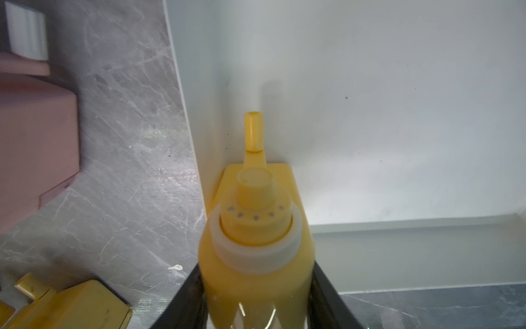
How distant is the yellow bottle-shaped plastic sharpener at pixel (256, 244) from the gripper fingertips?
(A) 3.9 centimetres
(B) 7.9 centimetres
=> A
